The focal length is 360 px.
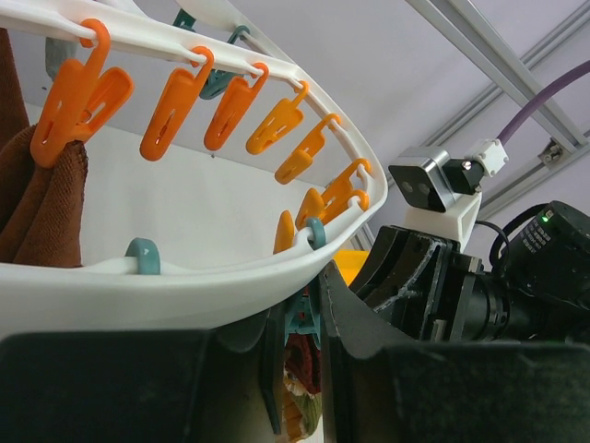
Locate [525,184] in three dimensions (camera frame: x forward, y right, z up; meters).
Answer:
(0.672, 0.426, 0.071)

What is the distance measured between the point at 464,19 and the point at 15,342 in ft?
1.207

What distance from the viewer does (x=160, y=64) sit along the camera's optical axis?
59.0cm

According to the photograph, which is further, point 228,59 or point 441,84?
point 441,84

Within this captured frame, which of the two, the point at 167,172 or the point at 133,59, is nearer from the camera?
the point at 133,59

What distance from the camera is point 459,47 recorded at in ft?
1.074

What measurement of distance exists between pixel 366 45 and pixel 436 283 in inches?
23.33

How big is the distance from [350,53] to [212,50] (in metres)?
0.557

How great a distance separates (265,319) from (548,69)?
101.5cm

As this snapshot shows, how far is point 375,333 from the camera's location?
0.074 m

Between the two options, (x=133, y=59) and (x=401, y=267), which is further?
(x=133, y=59)

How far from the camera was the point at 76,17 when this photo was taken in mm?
136

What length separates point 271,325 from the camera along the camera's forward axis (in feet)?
0.275

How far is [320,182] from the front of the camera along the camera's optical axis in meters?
1.006

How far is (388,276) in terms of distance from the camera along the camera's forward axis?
0.236 metres

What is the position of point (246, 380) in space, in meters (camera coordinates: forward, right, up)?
(0.052, -0.008, -0.023)

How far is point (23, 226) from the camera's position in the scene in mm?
192

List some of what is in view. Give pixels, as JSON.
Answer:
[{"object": "teal clip", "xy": [311, 323]}]
